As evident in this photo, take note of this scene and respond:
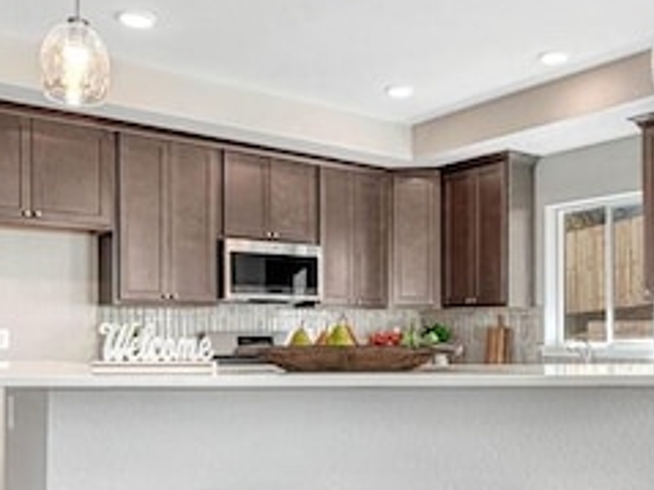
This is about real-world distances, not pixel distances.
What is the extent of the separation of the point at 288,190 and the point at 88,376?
3.58 m

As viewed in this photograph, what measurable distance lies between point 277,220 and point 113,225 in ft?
3.58

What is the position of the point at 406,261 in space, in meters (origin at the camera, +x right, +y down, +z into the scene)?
(0.61, 0.14, 5.95)

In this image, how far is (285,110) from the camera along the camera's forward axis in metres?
5.19

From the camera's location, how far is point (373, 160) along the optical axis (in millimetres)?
5737

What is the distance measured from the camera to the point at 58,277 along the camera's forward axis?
4848 mm

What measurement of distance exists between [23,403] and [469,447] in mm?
1426

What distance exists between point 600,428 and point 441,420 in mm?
461

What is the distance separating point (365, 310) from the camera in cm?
617

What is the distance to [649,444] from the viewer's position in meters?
2.18

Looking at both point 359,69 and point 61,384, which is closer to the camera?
point 61,384

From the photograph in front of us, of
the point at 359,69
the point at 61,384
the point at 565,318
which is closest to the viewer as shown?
the point at 61,384

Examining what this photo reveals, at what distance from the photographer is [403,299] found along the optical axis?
19.4 feet

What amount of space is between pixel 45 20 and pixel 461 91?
92.6 inches

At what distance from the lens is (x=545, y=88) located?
15.8ft

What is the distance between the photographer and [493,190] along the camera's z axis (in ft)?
18.5

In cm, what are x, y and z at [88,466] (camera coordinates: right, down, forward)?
(-68, 66, 237)

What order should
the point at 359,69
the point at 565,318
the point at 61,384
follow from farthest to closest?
the point at 565,318 > the point at 359,69 > the point at 61,384

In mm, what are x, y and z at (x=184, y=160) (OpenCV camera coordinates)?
(-836, -489, 5094)

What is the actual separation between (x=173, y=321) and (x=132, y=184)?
94cm

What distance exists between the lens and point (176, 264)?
5006 mm

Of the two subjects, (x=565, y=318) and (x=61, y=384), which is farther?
(x=565, y=318)

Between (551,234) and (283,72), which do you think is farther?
(551,234)
